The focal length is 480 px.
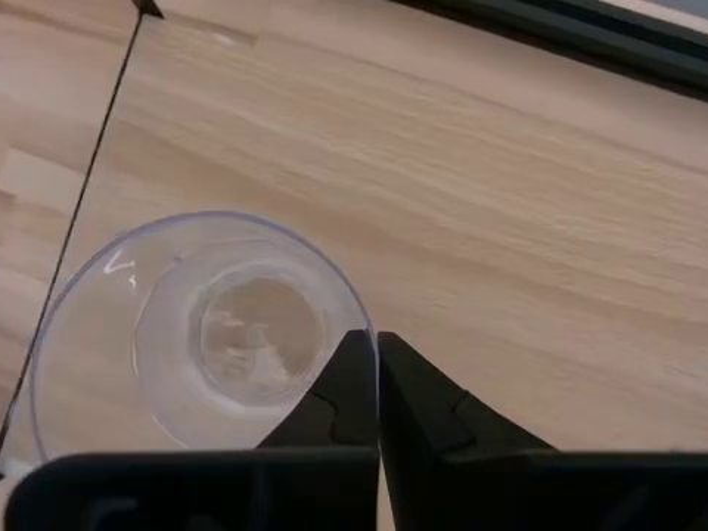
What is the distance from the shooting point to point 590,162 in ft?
0.774

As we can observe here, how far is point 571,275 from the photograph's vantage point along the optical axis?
22.8 centimetres

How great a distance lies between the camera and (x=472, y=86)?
24.0cm

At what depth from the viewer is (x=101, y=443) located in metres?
0.210

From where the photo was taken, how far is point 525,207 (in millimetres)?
231

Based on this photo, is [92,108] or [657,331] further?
[92,108]

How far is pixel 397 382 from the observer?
8.1 centimetres

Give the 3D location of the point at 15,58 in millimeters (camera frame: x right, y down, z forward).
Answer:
(-191, -117, 262)

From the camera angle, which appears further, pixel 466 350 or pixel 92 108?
pixel 92 108

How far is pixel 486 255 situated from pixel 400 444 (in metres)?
0.161

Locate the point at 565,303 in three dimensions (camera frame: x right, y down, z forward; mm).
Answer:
(99, 18, 226)

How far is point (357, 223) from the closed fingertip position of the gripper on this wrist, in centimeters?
12.6

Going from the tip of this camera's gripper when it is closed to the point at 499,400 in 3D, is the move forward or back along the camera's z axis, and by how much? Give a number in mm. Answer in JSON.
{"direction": "forward", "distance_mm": 108}

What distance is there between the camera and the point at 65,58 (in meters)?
0.263

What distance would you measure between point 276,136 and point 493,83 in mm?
111

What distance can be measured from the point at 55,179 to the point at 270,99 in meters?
0.128

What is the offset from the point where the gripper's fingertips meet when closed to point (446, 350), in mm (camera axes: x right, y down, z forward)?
(35, 19, 110)

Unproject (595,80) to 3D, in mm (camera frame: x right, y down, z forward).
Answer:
(122, -94, 245)

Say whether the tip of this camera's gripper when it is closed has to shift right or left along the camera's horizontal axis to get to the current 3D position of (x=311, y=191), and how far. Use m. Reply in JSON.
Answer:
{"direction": "left", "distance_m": 0.028}

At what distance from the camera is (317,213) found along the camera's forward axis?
0.231m

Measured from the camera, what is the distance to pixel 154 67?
252mm

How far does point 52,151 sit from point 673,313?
0.329 m

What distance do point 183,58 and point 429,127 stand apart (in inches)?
5.35

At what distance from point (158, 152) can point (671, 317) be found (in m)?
0.264
